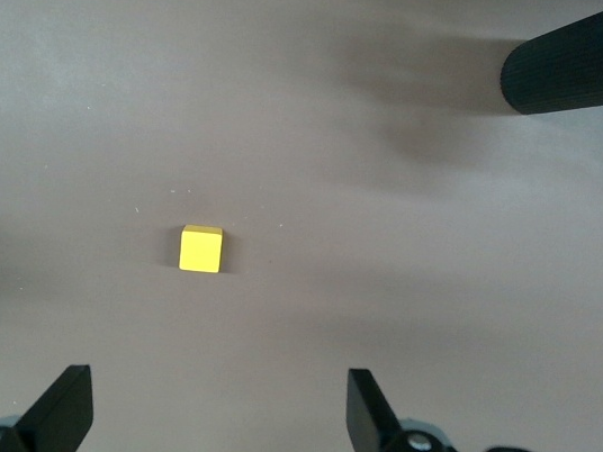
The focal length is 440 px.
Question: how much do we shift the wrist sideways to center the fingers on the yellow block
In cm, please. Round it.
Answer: Left by 5 centimeters.

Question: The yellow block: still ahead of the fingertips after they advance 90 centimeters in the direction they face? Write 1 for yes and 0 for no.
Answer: 0

